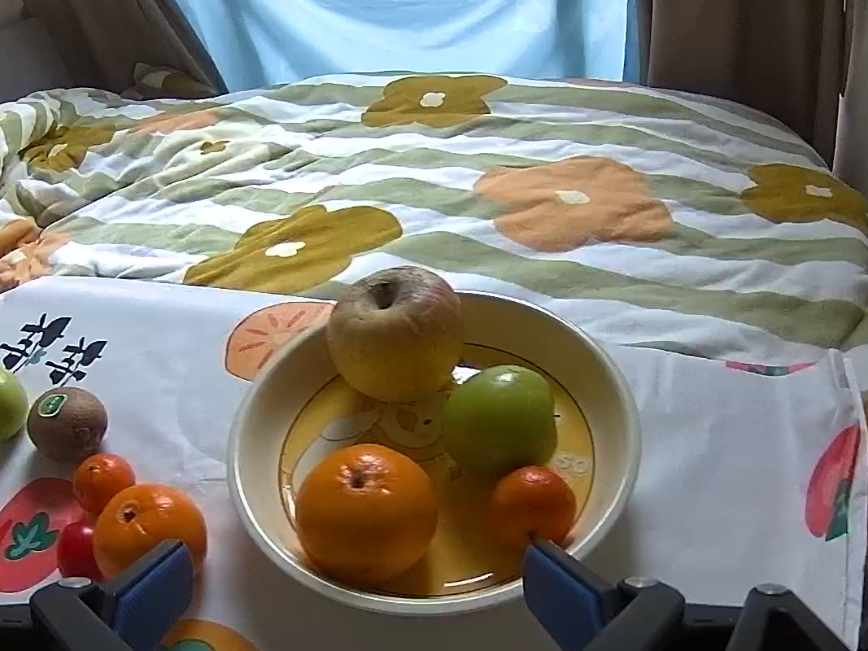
Q1. Reading the photo row by row from the top, which of the apple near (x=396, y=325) or the tangerine near (x=365, y=509) would you reach first?
A1. The apple.

Q2. Hit the bowl near (x=279, y=436) sideways toward the farthest side edge of the frame. Which way is that, right or left?
A2. Right.

